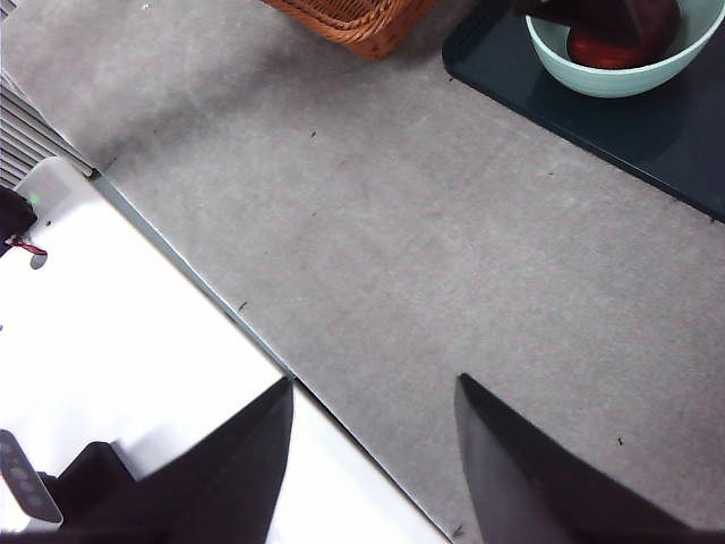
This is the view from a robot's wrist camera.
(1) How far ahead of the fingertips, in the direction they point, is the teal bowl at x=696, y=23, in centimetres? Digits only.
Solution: 26.4
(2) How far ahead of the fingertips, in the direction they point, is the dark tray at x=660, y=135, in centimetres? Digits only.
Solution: 24.9
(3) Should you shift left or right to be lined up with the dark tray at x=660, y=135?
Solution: right
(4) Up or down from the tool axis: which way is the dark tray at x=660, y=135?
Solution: up
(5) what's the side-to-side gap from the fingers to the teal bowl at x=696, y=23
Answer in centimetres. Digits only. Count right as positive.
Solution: 21.1
